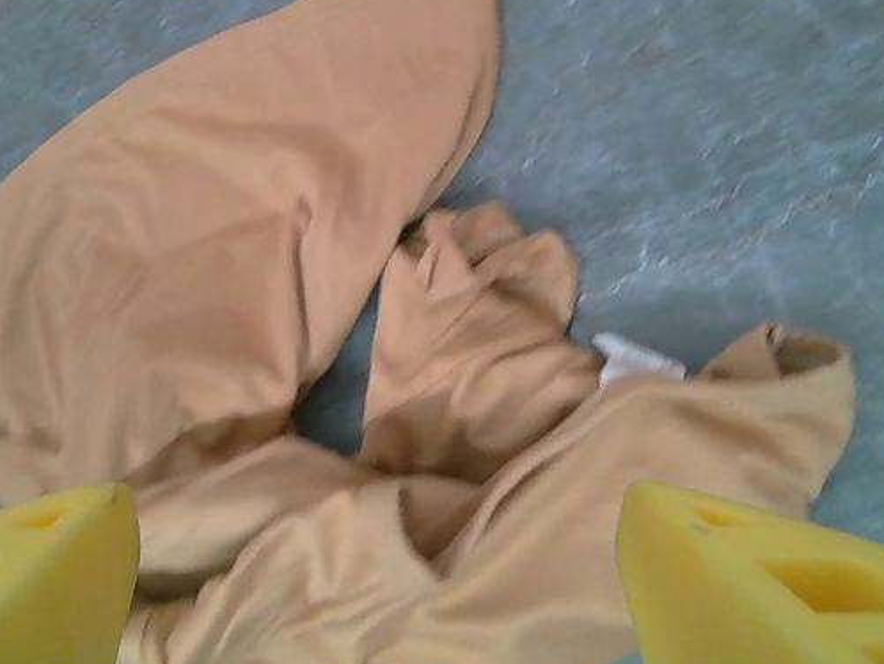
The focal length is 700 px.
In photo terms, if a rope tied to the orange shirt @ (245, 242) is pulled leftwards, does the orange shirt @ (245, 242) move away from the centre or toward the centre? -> away from the centre
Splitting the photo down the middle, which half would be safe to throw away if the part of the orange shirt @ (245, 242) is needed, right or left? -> right
